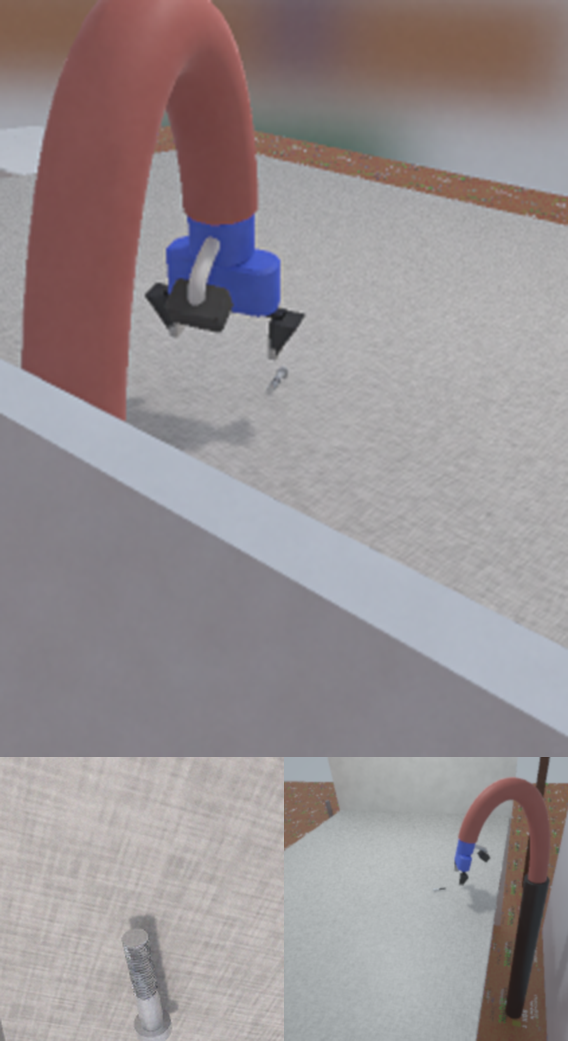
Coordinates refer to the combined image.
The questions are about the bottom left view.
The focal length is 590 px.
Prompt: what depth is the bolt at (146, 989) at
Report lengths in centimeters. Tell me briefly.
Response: 18.5 cm, roughly.

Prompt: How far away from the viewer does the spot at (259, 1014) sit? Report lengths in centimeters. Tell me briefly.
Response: The depth is 20.7 cm.

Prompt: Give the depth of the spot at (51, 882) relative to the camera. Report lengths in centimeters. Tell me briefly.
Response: Roughly 17.1 cm from the viewpoint.

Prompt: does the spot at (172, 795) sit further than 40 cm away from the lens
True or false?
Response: False.

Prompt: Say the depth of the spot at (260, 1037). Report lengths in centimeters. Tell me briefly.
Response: 21.7 cm from the camera.

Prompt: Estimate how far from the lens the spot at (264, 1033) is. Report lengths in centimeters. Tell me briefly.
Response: About 21.5 cm from the camera.

